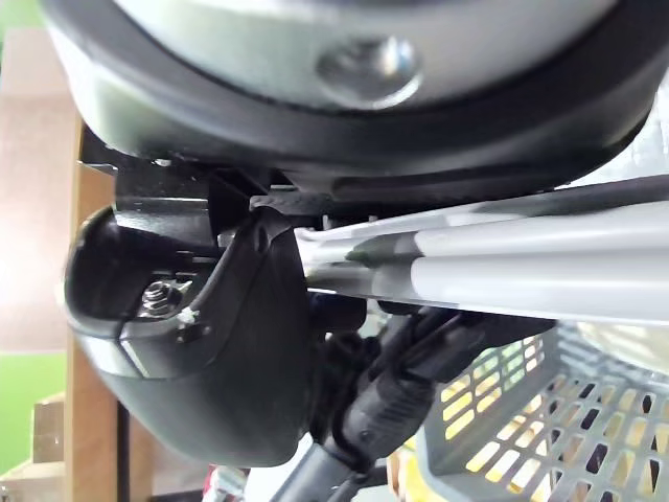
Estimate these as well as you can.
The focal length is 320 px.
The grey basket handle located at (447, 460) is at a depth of 245 mm.
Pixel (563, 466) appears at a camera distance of 219 mm.
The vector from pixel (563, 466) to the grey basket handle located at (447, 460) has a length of 78 mm.
